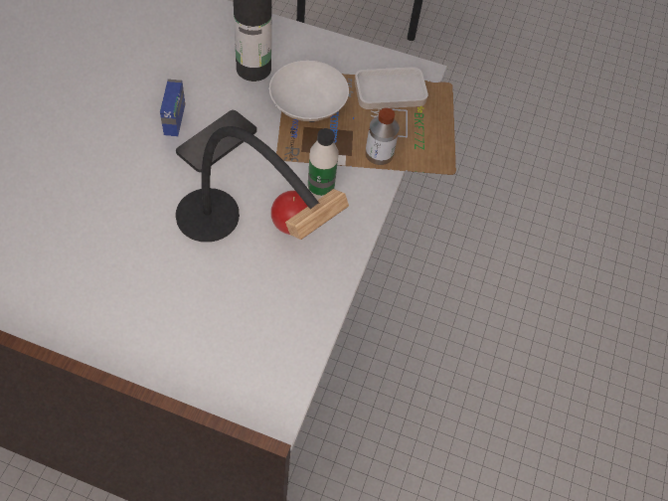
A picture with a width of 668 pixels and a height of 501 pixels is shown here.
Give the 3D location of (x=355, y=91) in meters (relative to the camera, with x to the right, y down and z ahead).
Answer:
(0.045, -0.336, 1.656)

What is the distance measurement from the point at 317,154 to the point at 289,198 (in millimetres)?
93

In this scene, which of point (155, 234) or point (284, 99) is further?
point (284, 99)

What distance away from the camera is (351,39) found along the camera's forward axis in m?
1.744

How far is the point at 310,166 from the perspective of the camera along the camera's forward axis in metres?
1.436

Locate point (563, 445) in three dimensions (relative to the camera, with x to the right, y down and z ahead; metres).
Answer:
(0.559, 0.477, 1.931)

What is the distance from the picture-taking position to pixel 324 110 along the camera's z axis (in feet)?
5.299

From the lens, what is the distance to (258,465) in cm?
116.9

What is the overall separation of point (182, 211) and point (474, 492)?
97.8cm

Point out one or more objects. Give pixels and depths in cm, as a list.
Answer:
- phone (227, 145): 154.6 cm
- bottle (382, 137): 148.5 cm
- box (172, 107): 150.5 cm
- tray (391, 87): 166.5 cm

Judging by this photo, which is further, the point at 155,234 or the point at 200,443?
the point at 155,234

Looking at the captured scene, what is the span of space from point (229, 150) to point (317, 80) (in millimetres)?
261

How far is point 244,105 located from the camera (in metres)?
1.616

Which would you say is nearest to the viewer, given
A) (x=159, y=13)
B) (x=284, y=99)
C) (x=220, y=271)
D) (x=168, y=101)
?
(x=220, y=271)

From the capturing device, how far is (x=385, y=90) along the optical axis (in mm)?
1659

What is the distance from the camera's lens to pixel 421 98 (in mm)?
1633

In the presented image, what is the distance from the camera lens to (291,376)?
1301mm

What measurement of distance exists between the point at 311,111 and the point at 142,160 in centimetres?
35.9
